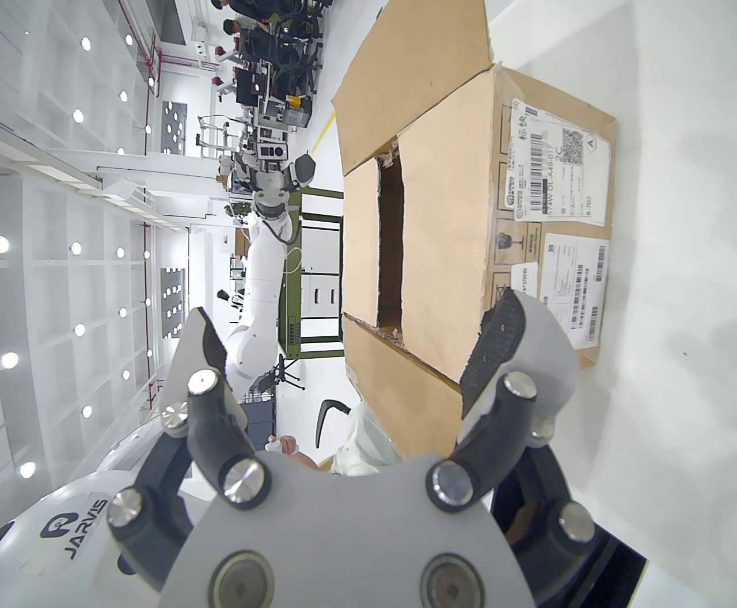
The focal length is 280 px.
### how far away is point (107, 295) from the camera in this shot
Maybe 5419mm.

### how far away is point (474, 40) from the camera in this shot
Maybe 177mm.

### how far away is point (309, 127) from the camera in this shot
Maybe 3719mm.

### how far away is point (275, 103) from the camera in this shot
Maybe 3699mm.

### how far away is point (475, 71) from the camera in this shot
Maybe 181mm.

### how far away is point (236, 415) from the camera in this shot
Maybe 77mm.

